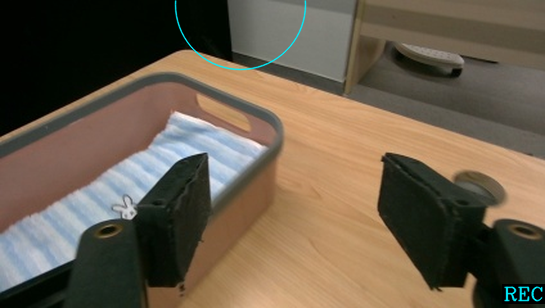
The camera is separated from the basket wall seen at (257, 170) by 213 millimetres.
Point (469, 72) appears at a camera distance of 1567 millimetres.
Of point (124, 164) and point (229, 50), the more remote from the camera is point (229, 50).
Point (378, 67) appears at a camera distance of 1655 millimetres.
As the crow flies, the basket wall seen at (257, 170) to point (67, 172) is 209 millimetres.
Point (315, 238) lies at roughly 258 millimetres from the camera.
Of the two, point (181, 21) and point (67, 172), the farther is point (181, 21).
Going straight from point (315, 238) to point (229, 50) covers 1284 millimetres.
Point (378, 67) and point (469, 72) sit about 496 millimetres from each other.
